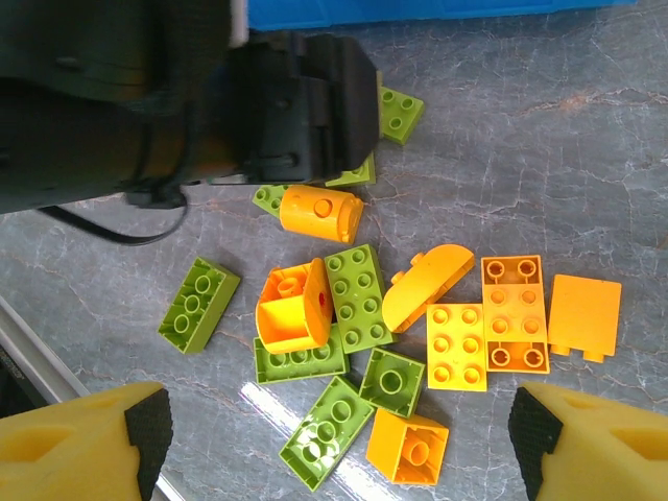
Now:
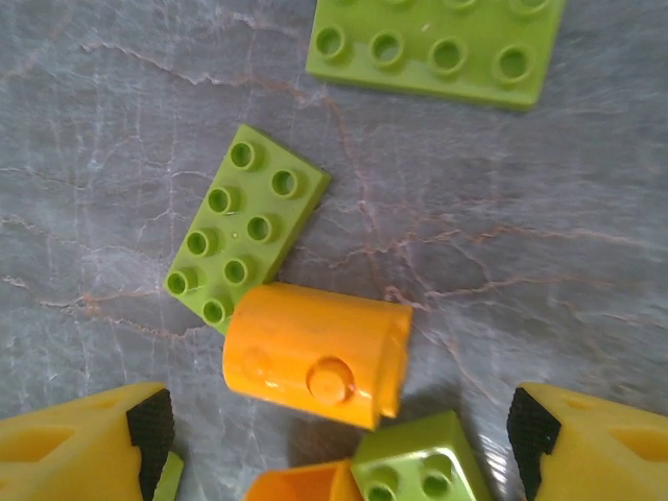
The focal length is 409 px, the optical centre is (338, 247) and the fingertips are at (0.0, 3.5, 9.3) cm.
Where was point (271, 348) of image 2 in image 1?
[302, 196]
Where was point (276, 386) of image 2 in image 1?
[301, 210]
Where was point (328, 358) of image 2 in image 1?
[324, 199]
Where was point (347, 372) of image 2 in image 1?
[330, 203]
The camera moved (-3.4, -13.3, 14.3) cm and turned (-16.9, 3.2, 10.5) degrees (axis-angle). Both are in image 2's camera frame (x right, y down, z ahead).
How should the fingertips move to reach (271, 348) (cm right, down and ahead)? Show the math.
Same point in image 1: (302, 196)
Lens distortion: small
Corrected for the turn = (302, 196) rotated by (16.9, -3.2, -10.5) degrees = (254, 75)
Parallax in y = 75 - 348 = -273 px
Pixels from centre = 75 - 247 = -172 px
Depth = (focal length · move down - pixels from centre · move ahead) / parallax = (409 · (-13.3) - (-172) · 14.3) / (-273) = (-5439.7 - (-2459.6)) / (-273) = -2980.1 / (-273) = 10.9 cm
Right of the camera = (x - centre x) · depth / focal length = (271 - 338) · 10.9 / 409 = -1.8 cm
Down from the camera = (y - centre y) · depth / focal length = (348 - 247) · 10.9 / 409 = 2.7 cm
Offset = (right, down, depth) - fingertips = (-1.8, 2.7, 10.9) - (0.0, 3.5, 9.3) = (-1.8, -0.8, 1.6) cm
If I closed now, would that point be between the fingertips? no
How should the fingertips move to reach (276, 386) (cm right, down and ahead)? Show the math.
Same point in image 1: (301, 210)
Lens distortion: small
Corrected for the turn = (301, 210) rotated by (16.9, -3.2, -10.5) degrees = (256, 92)
Parallax in y = 92 - 386 = -294 px
Pixels from centre = 92 - 247 = -155 px
Depth = (focal length · move down - pixels from centre · move ahead) / parallax = (409 · (-13.3) - (-155) · 14.3) / (-294) = (-5439.7 - (-2216.5)) / (-294) = -3223.2 / (-294) = 11.0 cm
Right of the camera = (x - centre x) · depth / focal length = (276 - 338) · 11.0 / 409 = -1.7 cm
Down from the camera = (y - centre y) · depth / focal length = (386 - 247) · 11.0 / 409 = 3.7 cm
Offset = (right, down, depth) - fingertips = (-1.7, 3.7, 11.0) - (0.0, 3.5, 9.3) = (-1.7, 0.2, 1.7) cm
If I closed now, would that point be between the fingertips? maybe
